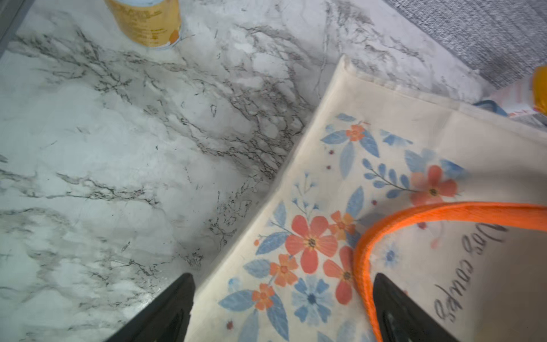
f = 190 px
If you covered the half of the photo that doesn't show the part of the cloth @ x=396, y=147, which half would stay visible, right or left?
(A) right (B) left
A
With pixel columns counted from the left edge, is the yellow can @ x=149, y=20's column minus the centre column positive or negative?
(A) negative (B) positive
A
